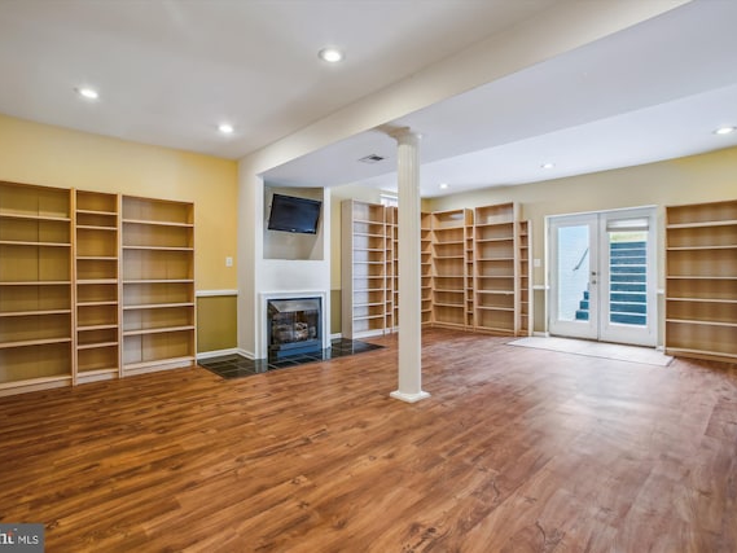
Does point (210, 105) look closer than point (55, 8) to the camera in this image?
No

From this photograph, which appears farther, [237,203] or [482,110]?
[237,203]

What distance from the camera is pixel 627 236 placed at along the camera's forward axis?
19.1ft

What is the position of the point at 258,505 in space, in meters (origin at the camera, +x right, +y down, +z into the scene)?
(-0.56, 1.16, 1.89)

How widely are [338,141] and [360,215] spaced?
3160 mm

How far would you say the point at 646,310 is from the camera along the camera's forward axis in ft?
18.4

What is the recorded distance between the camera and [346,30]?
245 cm

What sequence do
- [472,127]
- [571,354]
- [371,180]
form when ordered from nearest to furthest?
1. [472,127]
2. [571,354]
3. [371,180]

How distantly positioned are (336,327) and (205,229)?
8.92 ft

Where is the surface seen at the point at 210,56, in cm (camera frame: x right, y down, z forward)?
(-117, -163, 276)

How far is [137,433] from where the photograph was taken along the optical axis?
2.76 meters

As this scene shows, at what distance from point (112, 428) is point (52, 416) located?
2.31 ft

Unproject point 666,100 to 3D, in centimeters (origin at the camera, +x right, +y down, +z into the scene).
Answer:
(225, -133, 282)

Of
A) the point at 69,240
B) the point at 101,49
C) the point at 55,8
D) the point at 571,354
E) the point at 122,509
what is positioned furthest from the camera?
the point at 571,354

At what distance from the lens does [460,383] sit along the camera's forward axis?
154 inches

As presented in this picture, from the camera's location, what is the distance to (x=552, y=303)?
21.8 feet

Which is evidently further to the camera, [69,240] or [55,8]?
[69,240]

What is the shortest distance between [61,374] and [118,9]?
3.63 m

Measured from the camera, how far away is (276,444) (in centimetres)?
256

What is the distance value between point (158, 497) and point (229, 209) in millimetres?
4033

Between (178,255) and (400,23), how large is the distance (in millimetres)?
3859

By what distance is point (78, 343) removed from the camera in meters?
4.04

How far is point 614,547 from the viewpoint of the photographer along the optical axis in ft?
5.21
